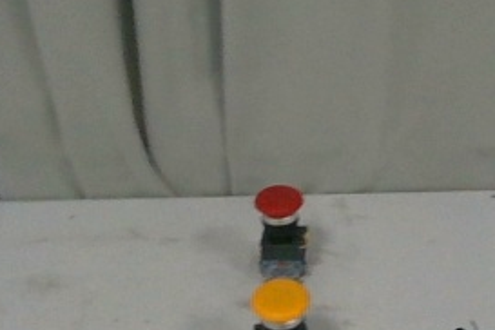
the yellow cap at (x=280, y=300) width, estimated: 3.7 centimeters
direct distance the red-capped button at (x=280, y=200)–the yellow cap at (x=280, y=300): 11.5 centimeters
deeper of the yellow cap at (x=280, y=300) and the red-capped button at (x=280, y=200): the red-capped button
